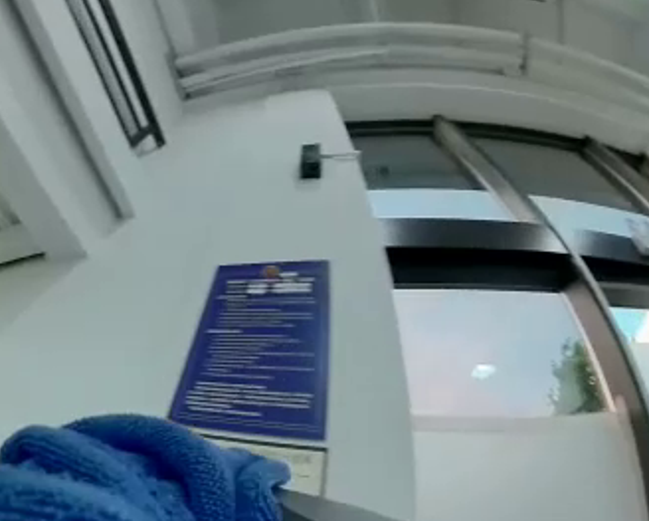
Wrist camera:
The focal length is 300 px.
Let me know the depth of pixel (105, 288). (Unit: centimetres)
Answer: 75.2 cm
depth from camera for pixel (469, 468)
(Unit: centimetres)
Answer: 70.0 cm
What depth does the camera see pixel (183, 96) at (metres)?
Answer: 2.683 m
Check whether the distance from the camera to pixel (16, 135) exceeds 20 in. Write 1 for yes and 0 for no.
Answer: 1
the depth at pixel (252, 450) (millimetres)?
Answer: 409 mm
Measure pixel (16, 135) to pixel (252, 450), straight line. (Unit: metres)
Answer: 1.129 m
